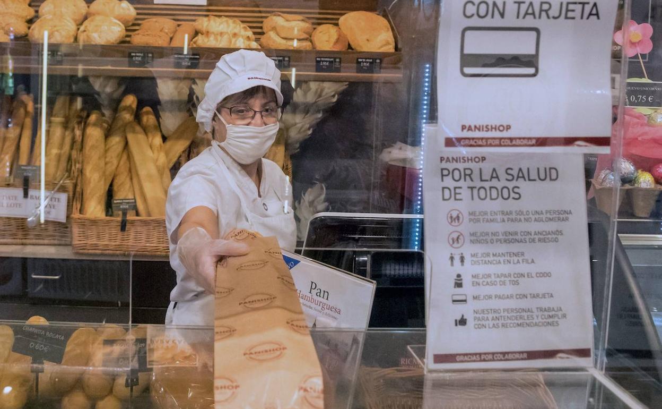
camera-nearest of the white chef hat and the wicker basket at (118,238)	The white chef hat.
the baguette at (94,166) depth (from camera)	2.58m.
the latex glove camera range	1.88m.
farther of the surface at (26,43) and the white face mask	The surface at (26,43).
